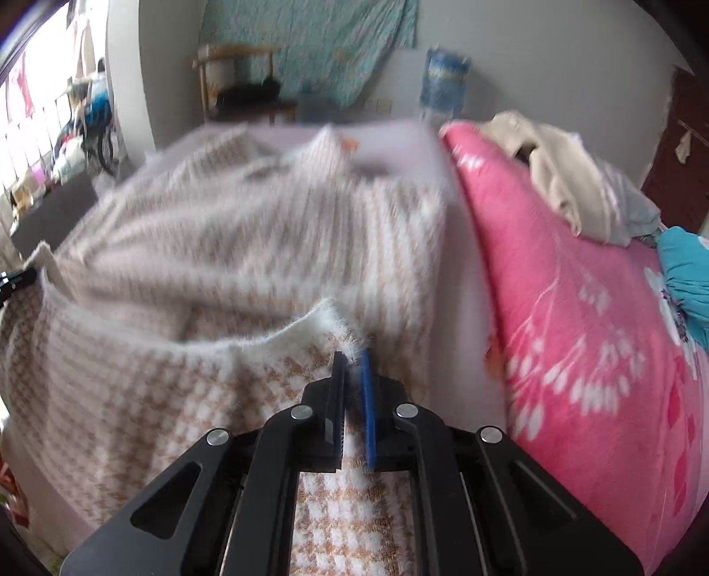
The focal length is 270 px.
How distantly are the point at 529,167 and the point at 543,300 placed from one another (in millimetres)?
323

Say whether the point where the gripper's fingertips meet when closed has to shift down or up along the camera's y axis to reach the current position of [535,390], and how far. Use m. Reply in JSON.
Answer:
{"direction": "down", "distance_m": 0.034}

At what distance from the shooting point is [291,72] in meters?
1.252

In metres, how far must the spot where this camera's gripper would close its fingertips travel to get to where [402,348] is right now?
0.039

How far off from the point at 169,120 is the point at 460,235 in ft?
5.625

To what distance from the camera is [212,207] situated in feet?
0.760

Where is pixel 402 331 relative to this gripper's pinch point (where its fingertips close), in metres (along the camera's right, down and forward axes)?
(0.029, -0.014, 0.032)

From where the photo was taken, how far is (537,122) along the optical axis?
1.250m

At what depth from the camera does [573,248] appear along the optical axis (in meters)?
0.236

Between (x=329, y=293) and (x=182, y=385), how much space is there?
0.107 meters

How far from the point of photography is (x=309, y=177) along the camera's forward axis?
0.303 metres

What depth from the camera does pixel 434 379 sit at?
0.155m

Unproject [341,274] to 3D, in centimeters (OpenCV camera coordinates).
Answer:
(-0.8, -1.3, 19.7)

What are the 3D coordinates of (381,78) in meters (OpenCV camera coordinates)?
(0.180, -1.305, 1.268)

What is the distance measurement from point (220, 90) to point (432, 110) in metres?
1.235

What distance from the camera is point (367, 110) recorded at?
4.739 ft

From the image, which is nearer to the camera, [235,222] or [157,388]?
[157,388]

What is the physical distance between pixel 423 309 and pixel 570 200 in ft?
1.005

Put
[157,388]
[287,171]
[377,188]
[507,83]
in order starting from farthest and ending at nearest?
[507,83], [287,171], [377,188], [157,388]

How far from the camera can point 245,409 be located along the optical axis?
4.82 inches

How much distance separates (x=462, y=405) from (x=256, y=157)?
0.395 metres

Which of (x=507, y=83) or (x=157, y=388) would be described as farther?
(x=507, y=83)

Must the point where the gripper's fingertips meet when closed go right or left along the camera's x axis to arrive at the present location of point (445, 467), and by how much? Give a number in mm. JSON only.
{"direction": "right", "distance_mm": 21}

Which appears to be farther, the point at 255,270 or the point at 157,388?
the point at 255,270

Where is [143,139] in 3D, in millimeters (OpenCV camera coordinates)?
(-1200, -886, 1031)

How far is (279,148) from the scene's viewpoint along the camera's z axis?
432mm

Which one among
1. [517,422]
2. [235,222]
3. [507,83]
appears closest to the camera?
[517,422]
